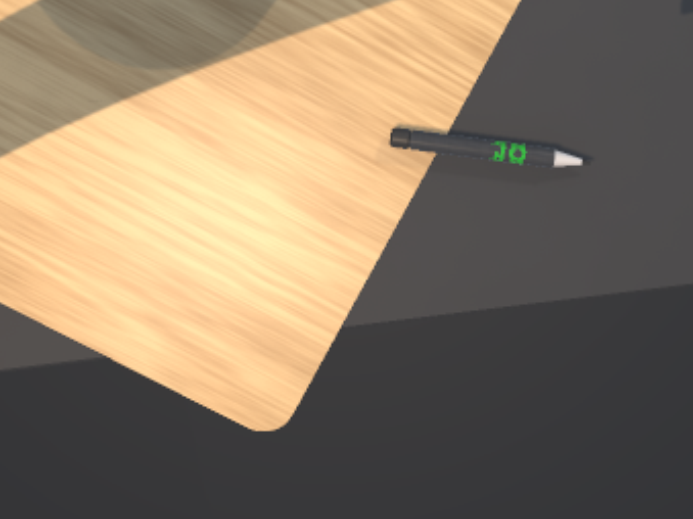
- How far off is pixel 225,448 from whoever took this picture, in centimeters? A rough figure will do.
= 148
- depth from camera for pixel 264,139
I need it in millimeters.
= 386
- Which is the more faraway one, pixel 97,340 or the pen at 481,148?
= pixel 97,340
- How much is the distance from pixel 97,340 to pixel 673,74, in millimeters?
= 295
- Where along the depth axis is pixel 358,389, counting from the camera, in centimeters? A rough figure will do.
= 143
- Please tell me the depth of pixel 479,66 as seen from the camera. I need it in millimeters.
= 365
